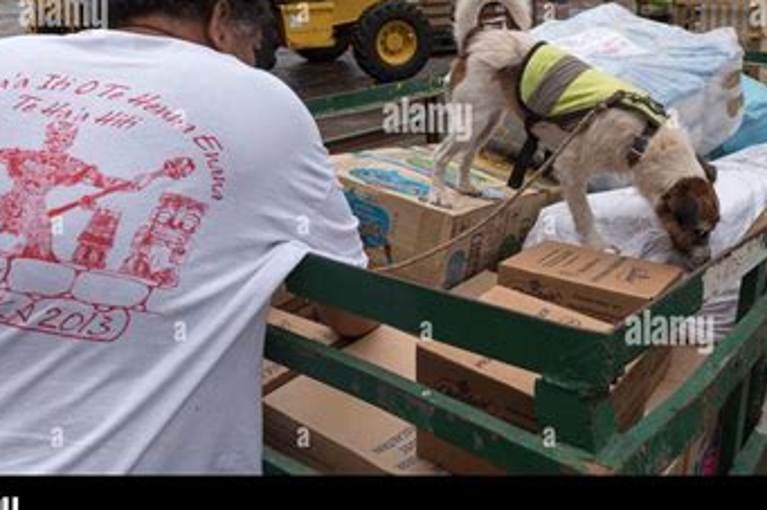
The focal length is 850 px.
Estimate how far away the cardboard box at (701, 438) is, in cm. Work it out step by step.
Endpoints: (678, 347), (692, 475)
Physical size ≈ 29.1 cm
Apparent size = √((692 - 678)² + (475 - 347)²) = 129 px
Distance = focal length × physical size / apparent size = 850 × 29.1 / 129 = 191.7 cm
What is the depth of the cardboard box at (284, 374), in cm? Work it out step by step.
Endpoints: (272, 309), (271, 392)
Physical size ≈ 18.5 cm
Apparent size = √((272 - 271)² + (392 - 309)²) = 83 px
Distance = focal length × physical size / apparent size = 850 × 18.5 / 83 = 189.5 cm
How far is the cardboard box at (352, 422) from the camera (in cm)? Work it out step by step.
Endpoints: (264, 428), (415, 428)
Physical size ≈ 29.6 cm
Apparent size = 415 - 264 = 151 px
Distance = focal length × physical size / apparent size = 850 × 29.6 / 151 = 166.6 cm
